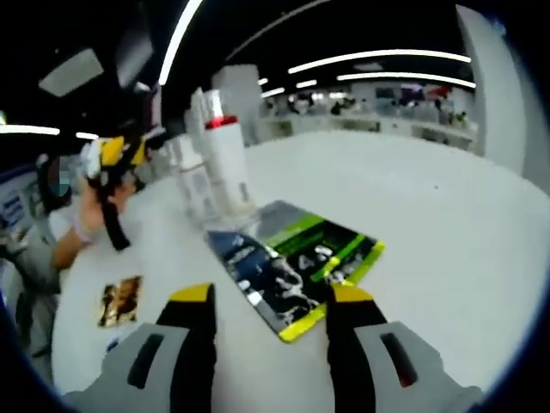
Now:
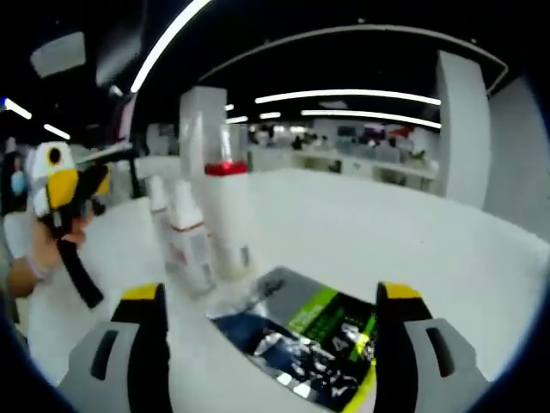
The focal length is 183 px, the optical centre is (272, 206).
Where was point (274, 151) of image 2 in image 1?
[313, 118]
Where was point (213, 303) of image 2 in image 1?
[215, 228]
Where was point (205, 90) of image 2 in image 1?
[235, 68]
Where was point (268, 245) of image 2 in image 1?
[275, 187]
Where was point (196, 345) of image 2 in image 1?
[190, 257]
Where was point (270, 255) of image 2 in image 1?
[274, 193]
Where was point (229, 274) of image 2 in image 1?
[231, 206]
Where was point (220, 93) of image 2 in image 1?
[250, 69]
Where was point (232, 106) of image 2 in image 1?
[266, 79]
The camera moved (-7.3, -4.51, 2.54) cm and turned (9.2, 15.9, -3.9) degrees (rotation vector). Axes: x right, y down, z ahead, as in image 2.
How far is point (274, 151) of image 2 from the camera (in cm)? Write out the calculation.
Same point in image 1: (313, 118)
Lens distortion: too large to triangulate
Estimated depth: about 289.0 cm
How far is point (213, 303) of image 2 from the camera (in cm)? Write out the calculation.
Same point in image 1: (215, 228)
Lens distortion: too large to triangulate
Estimated depth: about 16.3 cm
